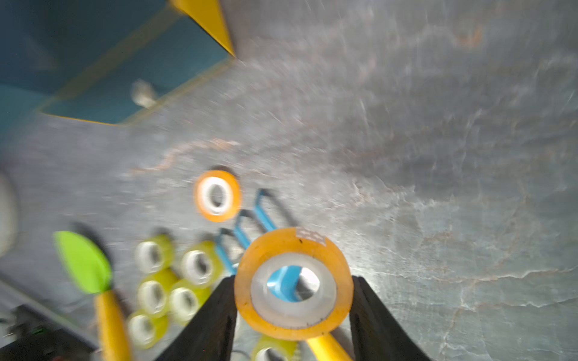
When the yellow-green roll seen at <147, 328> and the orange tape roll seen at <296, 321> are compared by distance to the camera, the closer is the orange tape roll.
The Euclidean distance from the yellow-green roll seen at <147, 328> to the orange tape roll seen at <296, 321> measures 29.1 cm.
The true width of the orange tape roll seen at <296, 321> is 4.9 cm.
